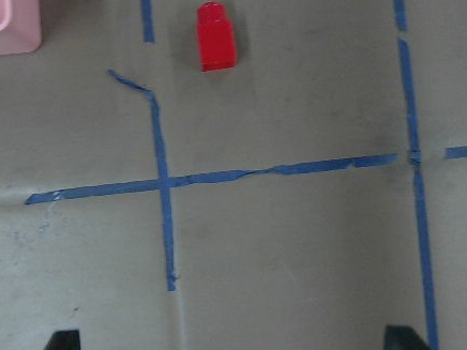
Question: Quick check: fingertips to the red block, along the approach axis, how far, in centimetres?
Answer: 29.9

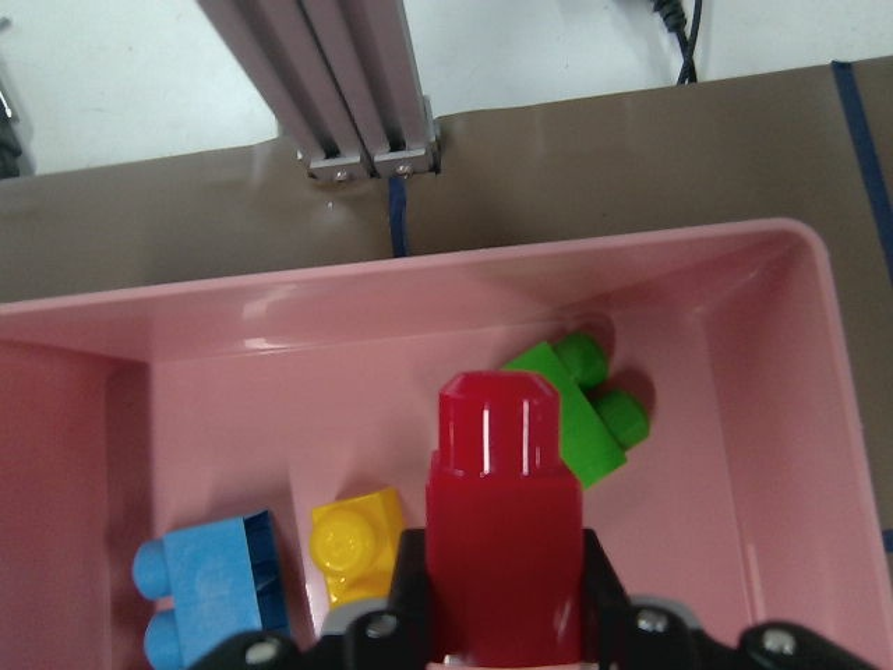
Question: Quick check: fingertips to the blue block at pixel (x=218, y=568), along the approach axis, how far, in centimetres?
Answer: 11.4

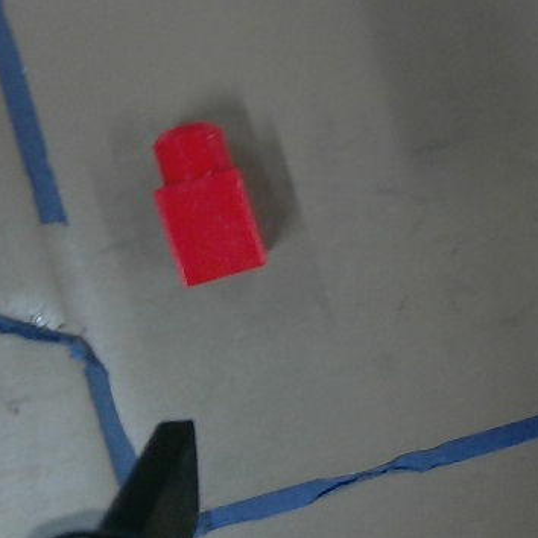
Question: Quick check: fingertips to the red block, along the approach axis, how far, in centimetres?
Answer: 9.7

